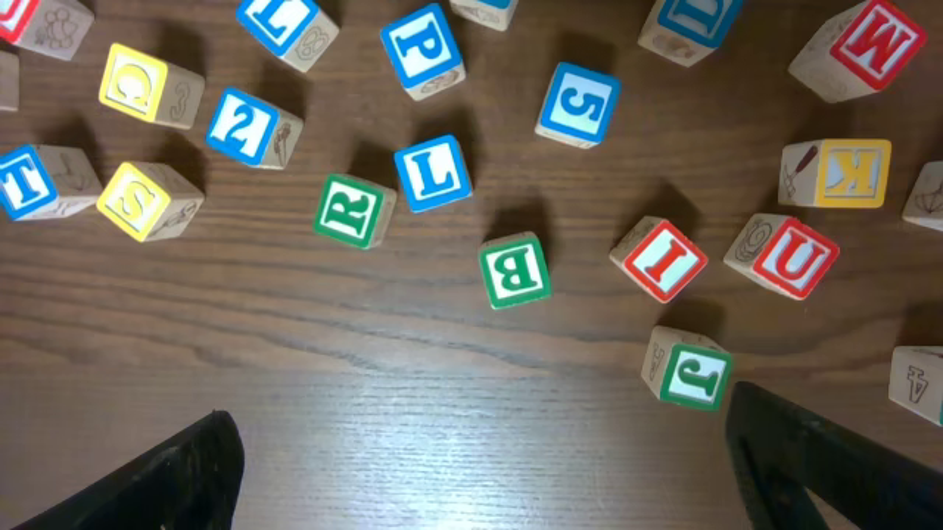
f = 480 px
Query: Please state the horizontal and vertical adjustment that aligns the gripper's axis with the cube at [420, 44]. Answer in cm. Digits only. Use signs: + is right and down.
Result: (-2.2, -7.1)
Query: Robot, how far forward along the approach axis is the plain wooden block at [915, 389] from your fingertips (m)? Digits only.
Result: 0.121
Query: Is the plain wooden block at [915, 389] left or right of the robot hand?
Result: right
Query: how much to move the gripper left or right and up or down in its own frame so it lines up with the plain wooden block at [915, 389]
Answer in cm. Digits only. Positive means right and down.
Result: (22.6, 8.6)
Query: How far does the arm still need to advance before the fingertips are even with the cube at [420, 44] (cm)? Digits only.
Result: 16.6
